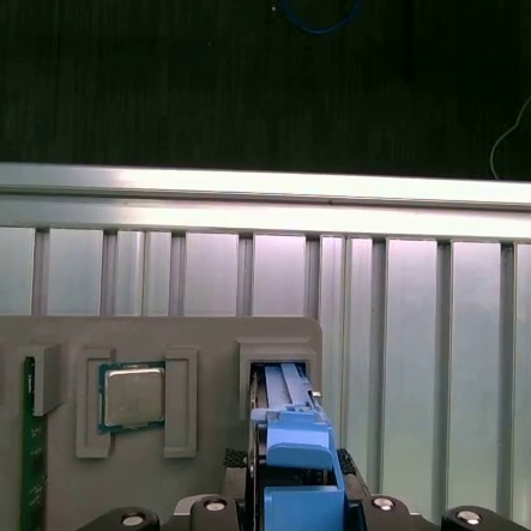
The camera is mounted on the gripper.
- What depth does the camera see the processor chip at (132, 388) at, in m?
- 0.260 m
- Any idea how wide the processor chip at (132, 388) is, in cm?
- 3.3 cm
